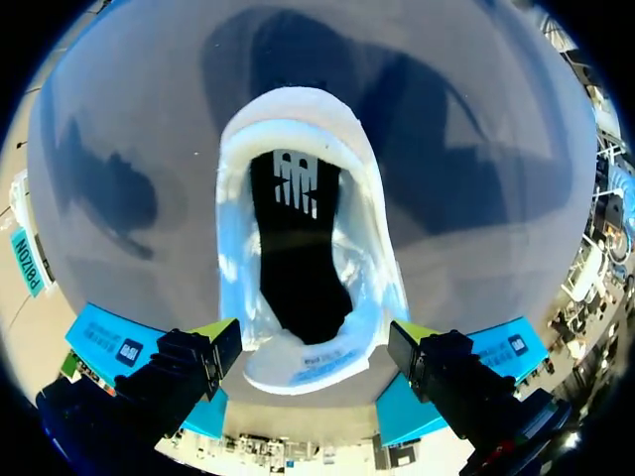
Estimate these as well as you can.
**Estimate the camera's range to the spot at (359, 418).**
50.7 centimeters

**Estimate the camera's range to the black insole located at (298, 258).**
16.0 centimeters

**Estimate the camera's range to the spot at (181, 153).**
15.5 centimeters

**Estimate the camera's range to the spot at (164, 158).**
15.5 centimeters

